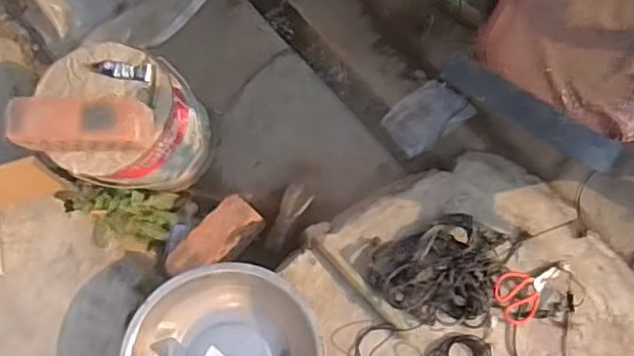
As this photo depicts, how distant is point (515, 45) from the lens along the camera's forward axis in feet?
3.184

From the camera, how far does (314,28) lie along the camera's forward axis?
169.4 centimetres

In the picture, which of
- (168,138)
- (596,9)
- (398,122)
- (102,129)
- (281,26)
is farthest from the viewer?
(281,26)

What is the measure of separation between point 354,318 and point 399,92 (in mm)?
598

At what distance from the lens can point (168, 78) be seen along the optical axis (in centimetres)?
137.5

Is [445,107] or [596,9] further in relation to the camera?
[445,107]

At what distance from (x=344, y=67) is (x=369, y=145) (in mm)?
228

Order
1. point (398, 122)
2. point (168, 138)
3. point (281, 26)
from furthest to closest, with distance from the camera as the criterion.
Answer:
point (281, 26) > point (398, 122) > point (168, 138)

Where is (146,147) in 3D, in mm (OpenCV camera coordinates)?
(-344, -64, 1351)

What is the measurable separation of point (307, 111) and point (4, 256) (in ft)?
2.497

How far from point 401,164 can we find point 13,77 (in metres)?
0.972

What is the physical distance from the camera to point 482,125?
150.7 centimetres

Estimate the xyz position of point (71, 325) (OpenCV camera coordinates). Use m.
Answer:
(-0.499, 0.308, 1.386)

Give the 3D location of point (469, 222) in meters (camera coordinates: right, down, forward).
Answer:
(0.350, 0.102, 1.370)

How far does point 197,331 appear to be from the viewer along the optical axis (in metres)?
1.328

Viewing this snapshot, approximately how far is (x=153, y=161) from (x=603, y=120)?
3.127 ft

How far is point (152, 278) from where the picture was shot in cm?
146.2

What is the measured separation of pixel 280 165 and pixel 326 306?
18.02 inches

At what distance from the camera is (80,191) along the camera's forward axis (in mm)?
1527

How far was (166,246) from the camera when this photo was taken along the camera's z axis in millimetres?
1555

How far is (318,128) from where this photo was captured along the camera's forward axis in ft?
5.474

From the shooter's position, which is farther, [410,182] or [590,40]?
[410,182]

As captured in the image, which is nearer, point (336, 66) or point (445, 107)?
point (445, 107)
